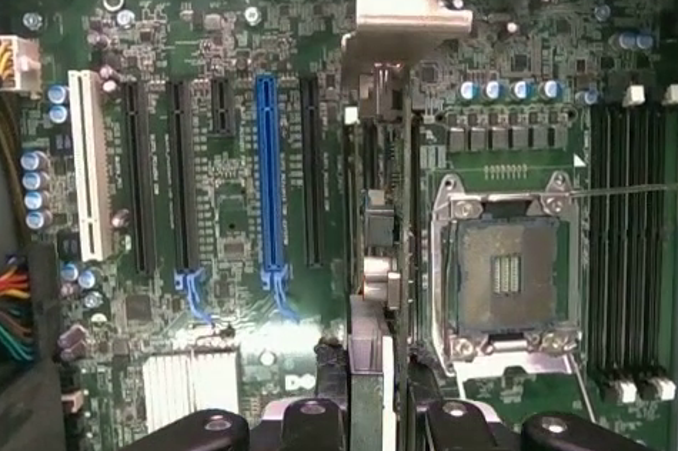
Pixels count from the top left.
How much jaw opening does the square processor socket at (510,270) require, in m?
0.051 metres
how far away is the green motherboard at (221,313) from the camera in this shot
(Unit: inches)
10.8 inches
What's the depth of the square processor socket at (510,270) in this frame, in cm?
28.3 centimetres
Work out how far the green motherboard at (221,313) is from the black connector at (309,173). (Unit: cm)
8.1 centimetres
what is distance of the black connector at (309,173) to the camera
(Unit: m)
0.269 metres
